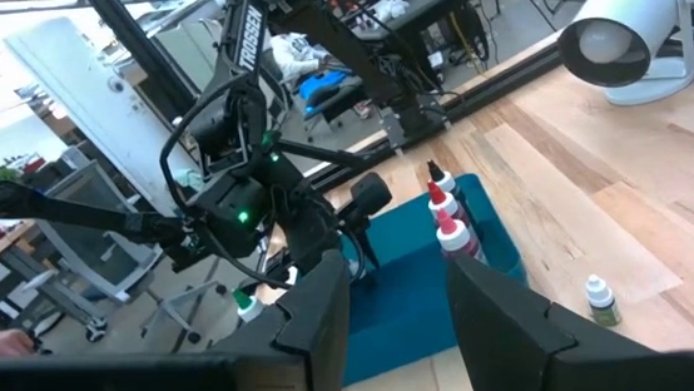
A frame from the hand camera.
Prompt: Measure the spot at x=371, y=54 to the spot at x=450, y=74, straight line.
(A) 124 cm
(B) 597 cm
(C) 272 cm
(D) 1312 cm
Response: (C)

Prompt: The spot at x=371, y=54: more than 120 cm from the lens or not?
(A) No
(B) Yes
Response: (A)

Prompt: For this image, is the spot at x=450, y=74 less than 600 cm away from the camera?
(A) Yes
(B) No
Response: (A)

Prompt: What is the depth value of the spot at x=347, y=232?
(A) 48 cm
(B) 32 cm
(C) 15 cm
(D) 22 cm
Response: (A)

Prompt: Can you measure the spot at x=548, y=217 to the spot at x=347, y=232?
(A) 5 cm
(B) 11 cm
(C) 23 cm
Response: (C)

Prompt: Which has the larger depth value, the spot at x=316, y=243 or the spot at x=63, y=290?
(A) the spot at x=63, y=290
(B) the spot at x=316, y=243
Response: (A)

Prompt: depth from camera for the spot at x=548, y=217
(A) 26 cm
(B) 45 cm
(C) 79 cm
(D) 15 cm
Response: (B)

